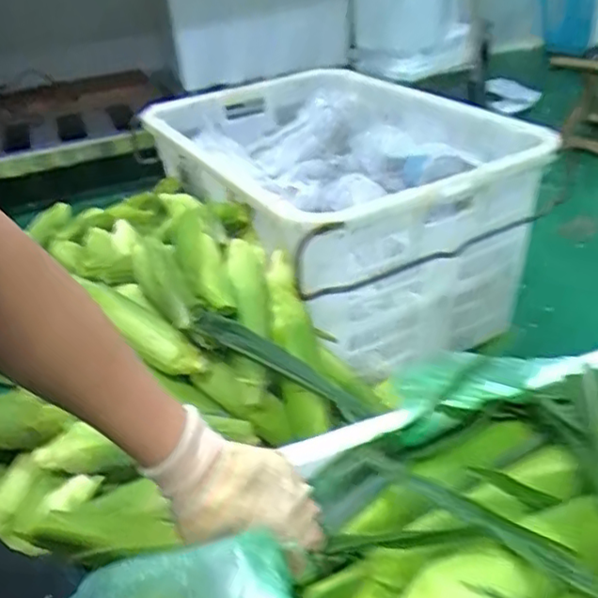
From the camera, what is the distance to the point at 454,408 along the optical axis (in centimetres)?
54.8

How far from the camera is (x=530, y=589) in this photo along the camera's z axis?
1.362ft

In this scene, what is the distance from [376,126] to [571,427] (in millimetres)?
818

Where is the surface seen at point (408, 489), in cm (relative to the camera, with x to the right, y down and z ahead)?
(8.3, 14.5, 48.2)

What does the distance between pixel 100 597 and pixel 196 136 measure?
0.87 m

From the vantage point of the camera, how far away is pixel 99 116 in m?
1.79

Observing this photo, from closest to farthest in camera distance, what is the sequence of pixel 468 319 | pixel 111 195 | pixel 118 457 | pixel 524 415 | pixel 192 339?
pixel 524 415, pixel 118 457, pixel 192 339, pixel 468 319, pixel 111 195

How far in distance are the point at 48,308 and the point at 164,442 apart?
115mm

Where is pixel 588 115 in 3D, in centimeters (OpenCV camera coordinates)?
(84.2, -53.5, 184.8)

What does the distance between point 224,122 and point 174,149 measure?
21.8cm

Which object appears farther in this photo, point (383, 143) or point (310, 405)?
point (383, 143)

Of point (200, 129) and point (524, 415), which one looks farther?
point (200, 129)

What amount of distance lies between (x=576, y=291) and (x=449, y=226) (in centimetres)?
48.7

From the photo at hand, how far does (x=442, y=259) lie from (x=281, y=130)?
1.759ft

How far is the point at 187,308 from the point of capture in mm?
785

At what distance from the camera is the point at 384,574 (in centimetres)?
47.1

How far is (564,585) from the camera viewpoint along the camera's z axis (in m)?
0.41

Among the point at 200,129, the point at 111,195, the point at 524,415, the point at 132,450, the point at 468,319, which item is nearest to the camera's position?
the point at 132,450

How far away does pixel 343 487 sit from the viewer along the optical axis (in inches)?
21.35

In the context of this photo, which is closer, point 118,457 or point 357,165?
point 118,457

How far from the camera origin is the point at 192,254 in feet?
2.75

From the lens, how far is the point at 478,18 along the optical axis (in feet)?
5.53

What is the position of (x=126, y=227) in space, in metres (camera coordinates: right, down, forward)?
(-0.285, -0.119, 1.049)
